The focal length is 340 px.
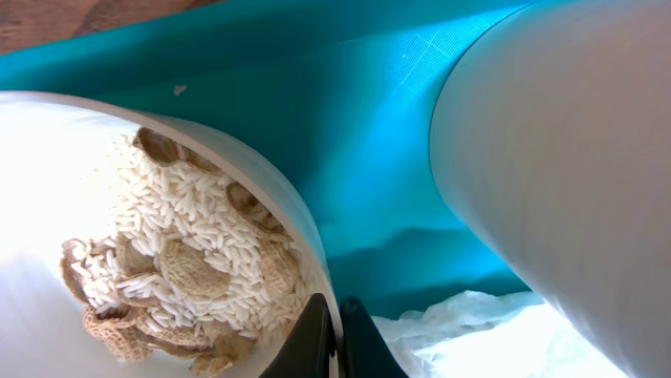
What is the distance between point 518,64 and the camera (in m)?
0.073

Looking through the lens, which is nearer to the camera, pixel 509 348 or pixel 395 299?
pixel 509 348

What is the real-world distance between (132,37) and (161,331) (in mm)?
95

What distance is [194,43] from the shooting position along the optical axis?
0.295ft

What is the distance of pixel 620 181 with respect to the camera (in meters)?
0.048

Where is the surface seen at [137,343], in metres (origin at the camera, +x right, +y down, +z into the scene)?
(-0.071, 0.055, 0.121)

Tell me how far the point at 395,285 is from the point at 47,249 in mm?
119

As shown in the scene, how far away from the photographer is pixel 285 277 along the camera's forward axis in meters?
0.111

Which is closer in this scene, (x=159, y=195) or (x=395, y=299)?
(x=159, y=195)

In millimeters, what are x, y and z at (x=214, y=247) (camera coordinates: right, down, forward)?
(-40, 19, 111)

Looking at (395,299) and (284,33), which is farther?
(395,299)

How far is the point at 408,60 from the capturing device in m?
0.097

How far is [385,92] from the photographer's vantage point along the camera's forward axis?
3.96 inches

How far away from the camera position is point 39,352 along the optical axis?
109mm

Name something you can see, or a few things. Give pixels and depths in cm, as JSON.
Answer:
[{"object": "small white bowl", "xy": [43, 210], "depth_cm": 10.8}]

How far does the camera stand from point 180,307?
0.385 feet

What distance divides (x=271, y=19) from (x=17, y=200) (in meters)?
0.095

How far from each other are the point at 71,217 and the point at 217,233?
0.163 ft
